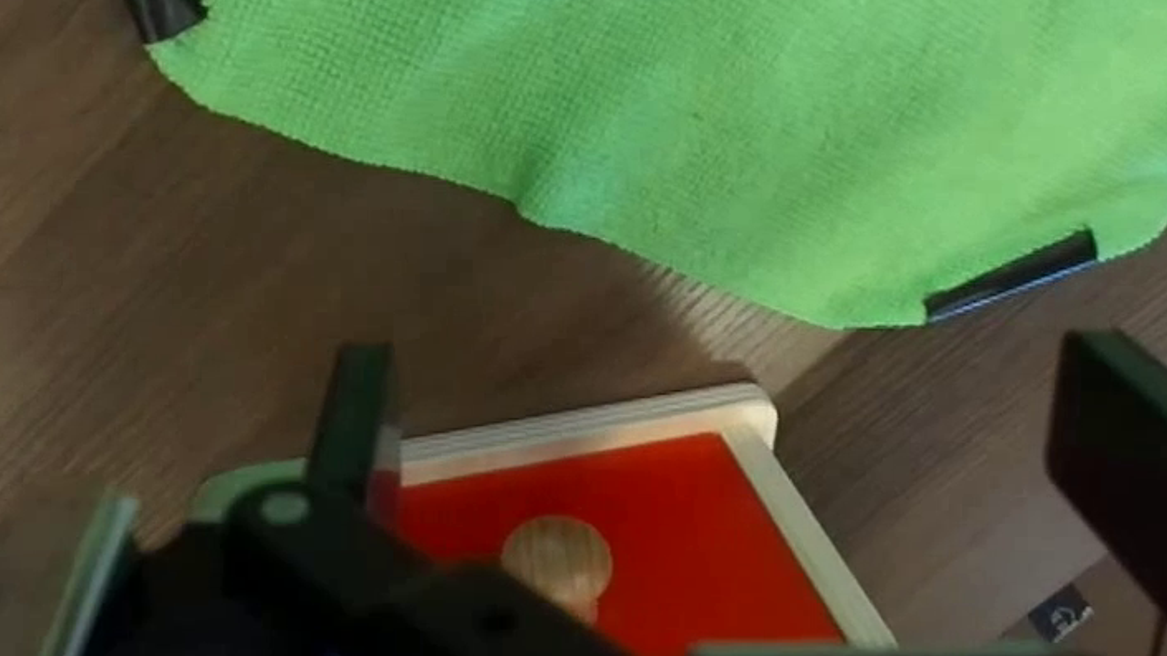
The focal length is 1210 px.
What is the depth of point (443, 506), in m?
0.287
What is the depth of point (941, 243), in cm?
30.0
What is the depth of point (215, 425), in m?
0.282
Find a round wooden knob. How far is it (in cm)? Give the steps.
Position in the image: (559, 557)
Endpoints: (517, 529), (607, 586)
Span in the image = √((607 − 517)² + (586 − 529)²) = 107 px
Actual span ≈ 2.2 cm
Distance = focal length × actual span / span in the image = 1210 × 2.2 / 107 = 24.9 cm
